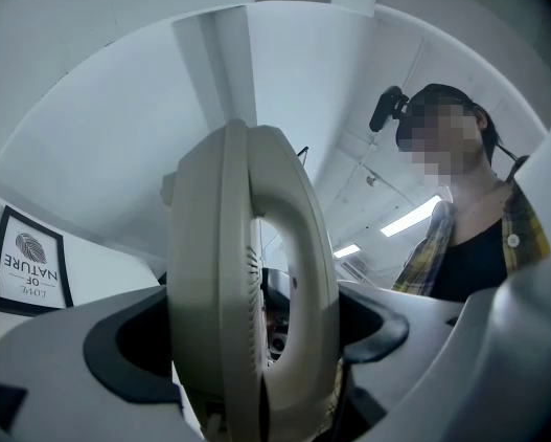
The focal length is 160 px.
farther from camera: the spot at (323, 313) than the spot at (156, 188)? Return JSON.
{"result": false}
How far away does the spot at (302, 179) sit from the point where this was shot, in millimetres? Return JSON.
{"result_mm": 73}
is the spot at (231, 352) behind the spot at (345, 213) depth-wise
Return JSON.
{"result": false}
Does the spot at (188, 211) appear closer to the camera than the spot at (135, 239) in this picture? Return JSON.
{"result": true}
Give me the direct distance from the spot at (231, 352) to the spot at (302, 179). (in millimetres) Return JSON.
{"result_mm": 83}
